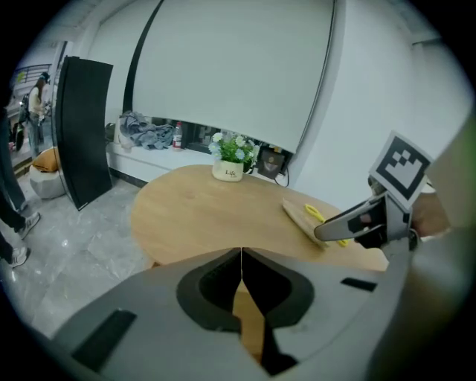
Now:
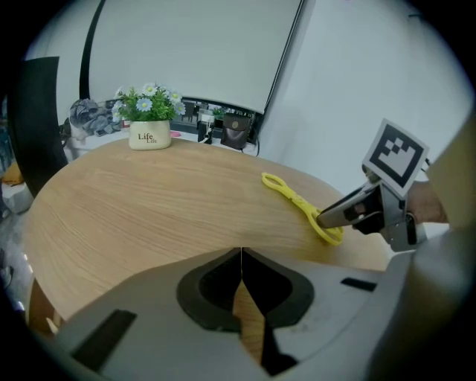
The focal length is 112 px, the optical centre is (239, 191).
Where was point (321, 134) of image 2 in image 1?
[338, 171]
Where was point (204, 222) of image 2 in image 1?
[291, 230]
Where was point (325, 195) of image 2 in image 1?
hidden
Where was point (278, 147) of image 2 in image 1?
[305, 181]
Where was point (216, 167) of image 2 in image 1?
[278, 199]
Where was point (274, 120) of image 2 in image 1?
[305, 159]
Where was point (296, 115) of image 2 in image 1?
[320, 158]
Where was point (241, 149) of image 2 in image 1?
[274, 179]
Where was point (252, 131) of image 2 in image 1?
[283, 164]
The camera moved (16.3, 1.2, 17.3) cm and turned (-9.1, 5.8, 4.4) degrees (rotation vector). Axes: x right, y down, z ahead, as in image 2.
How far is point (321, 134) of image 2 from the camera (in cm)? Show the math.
In image 1: (338, 171)
Lens distortion: too large to triangulate
Estimated depth ≈ 45.4 cm
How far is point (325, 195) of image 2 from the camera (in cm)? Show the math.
In image 1: hidden, so can't triangulate
Estimated depth ≈ 32.3 cm
